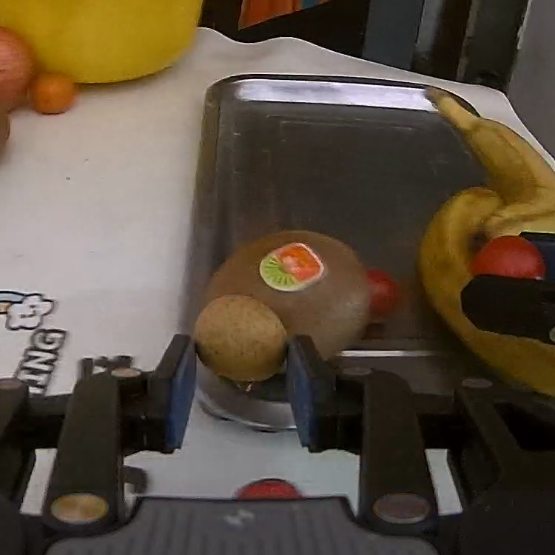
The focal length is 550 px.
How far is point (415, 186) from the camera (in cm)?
32.9
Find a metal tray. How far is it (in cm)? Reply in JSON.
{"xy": [311, 148], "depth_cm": 36.0}
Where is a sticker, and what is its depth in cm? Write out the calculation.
Location: (294, 267)
Edges: (264, 281), (317, 255)
Span in pixels = sqrt((317 - 264)**2 + (281 - 255)**2) = 59 px
True span ~ 2.1 cm
Depth = focal length * true span / span in pixels = 550 * 2.1 / 59 = 19.6 cm
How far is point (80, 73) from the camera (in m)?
0.396
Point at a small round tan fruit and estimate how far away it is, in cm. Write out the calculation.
Location: (241, 337)
Edges: (230, 380), (249, 297)
Span in pixels = sqrt((249 - 230)**2 + (380 - 297)**2) = 85 px
True span ~ 2.4 cm
Depth = focal length * true span / span in pixels = 550 * 2.4 / 85 = 15.5 cm
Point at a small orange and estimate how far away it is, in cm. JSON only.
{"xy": [54, 94], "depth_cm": 37.7}
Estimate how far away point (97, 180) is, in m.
0.317
